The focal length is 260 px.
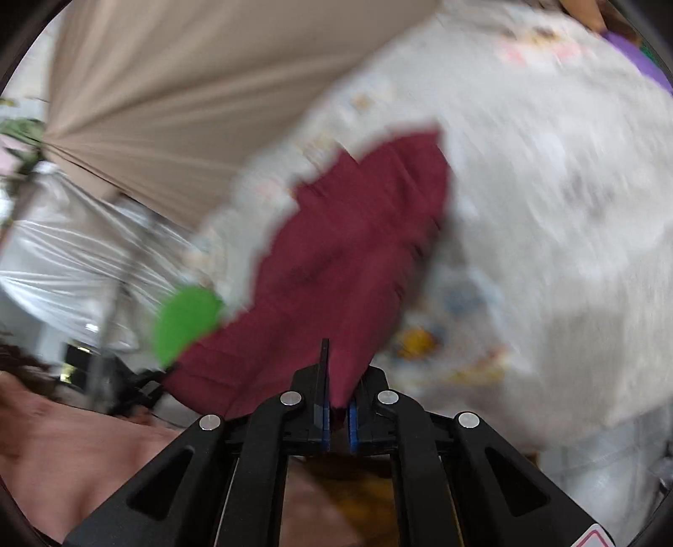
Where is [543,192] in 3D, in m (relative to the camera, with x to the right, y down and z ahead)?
(0.257, -0.109, 0.230)

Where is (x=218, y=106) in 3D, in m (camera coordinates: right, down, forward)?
(-0.362, -0.543, 0.616)

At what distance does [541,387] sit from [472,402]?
84 millimetres

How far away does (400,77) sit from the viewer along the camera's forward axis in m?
0.446

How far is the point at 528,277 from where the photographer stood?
0.237 metres

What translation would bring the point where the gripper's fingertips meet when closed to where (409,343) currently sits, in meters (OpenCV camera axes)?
(0.100, 0.049, 0.207)

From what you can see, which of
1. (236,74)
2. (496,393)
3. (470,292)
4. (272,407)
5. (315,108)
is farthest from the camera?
(315,108)

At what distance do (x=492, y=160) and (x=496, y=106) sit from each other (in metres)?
0.104

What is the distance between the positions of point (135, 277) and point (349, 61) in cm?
113.4

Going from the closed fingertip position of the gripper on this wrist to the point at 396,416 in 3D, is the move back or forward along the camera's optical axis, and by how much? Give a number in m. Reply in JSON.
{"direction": "back", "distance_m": 0.058}

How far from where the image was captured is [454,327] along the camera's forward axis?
29.5 cm

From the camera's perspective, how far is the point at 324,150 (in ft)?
2.070

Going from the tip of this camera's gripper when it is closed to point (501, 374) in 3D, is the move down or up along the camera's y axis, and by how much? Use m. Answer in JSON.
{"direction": "down", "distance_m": 0.068}

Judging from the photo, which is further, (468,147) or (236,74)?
(236,74)

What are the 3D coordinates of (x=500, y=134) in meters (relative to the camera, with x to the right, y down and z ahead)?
(0.237, -0.209, 0.271)

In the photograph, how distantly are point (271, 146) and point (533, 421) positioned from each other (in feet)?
3.325

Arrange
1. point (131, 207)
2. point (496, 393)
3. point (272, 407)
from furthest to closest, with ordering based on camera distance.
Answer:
point (131, 207) → point (496, 393) → point (272, 407)

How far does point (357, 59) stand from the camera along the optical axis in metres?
0.523

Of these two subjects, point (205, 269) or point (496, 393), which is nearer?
point (496, 393)

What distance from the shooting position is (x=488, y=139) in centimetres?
28.8

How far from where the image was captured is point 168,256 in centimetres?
98.3

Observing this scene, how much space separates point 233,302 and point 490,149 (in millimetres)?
901

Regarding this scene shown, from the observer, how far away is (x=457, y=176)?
0.330 meters

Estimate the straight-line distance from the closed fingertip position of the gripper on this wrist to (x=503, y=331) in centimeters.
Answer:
22.4

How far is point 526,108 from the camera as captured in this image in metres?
0.231

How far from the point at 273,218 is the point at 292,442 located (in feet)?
2.742

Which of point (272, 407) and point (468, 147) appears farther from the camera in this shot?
point (468, 147)
